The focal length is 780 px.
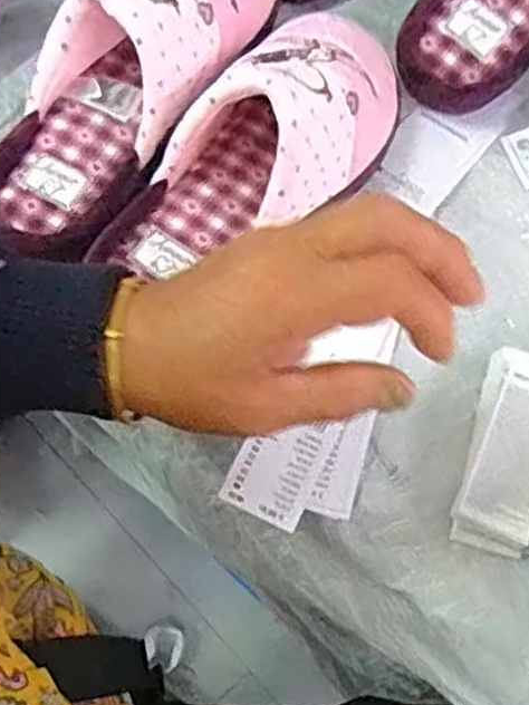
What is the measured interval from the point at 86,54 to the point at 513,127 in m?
0.267

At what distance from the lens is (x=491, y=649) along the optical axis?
0.402 meters

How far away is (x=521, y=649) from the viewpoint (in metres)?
0.394

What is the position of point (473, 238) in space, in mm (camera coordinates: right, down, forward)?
(125, -67, 491)

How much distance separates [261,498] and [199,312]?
152mm

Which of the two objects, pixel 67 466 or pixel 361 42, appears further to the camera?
pixel 67 466

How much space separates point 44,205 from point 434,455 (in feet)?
0.844

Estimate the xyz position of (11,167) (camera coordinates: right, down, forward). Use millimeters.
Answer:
(-145, -104, 452)

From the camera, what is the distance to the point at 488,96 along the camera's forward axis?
0.516 m

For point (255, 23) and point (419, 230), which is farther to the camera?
point (255, 23)

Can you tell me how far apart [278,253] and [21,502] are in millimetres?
691

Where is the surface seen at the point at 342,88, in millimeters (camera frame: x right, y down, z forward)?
(40, -139, 441)

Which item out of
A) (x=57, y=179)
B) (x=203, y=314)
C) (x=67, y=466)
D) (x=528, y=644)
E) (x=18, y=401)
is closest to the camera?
(x=203, y=314)

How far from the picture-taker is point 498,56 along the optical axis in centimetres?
50.7

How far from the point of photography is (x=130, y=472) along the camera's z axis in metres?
0.723

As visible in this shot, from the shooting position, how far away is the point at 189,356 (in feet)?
0.962

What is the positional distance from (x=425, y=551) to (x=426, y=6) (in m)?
0.331

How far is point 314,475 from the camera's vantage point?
42.1cm

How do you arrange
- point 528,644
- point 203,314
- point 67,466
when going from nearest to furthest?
point 203,314 < point 528,644 < point 67,466

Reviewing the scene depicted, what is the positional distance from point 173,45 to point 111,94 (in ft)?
0.170

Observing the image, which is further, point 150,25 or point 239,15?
point 239,15

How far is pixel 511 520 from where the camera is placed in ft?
1.314

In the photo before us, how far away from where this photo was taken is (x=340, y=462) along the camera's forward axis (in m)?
0.427
